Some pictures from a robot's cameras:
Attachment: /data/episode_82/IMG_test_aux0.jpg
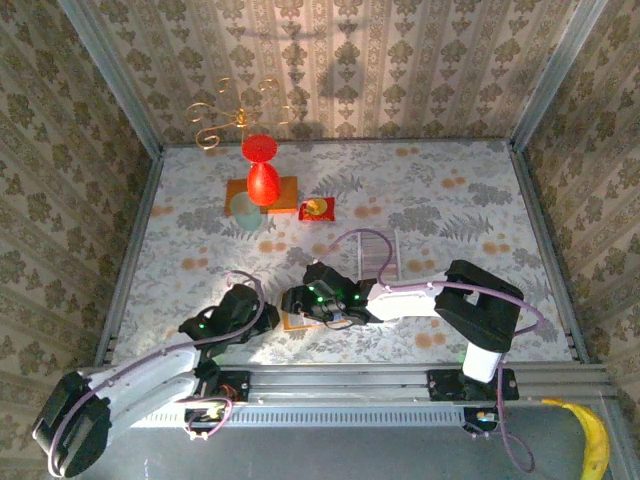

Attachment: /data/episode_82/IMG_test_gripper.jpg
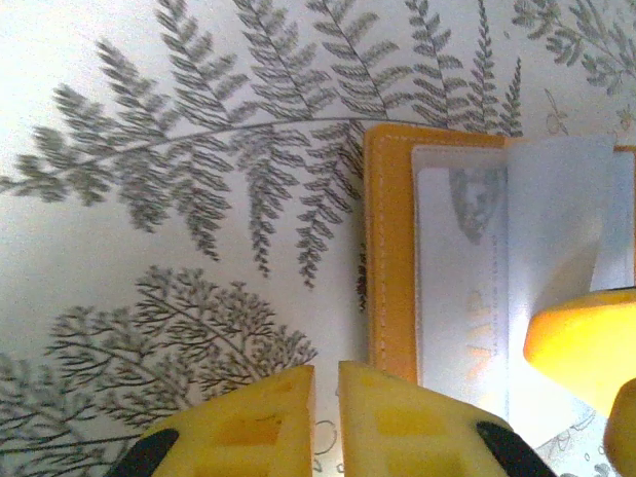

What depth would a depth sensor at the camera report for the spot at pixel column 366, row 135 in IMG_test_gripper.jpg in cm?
About 10.2 cm from the camera.
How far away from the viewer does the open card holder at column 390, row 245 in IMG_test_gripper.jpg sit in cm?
Estimated at 10.2 cm.
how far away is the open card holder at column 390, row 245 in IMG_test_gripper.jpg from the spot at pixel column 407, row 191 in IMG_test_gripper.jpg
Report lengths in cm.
Just about 1.5 cm.
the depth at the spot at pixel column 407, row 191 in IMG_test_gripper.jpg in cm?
Around 10.4 cm.
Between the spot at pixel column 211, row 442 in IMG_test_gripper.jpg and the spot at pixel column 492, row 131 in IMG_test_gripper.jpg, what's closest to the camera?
The nearer one is the spot at pixel column 211, row 442 in IMG_test_gripper.jpg.
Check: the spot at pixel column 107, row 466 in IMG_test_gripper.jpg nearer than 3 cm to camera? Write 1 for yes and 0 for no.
0
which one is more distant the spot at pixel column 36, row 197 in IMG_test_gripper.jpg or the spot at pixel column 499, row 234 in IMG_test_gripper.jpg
The spot at pixel column 499, row 234 in IMG_test_gripper.jpg is further away.
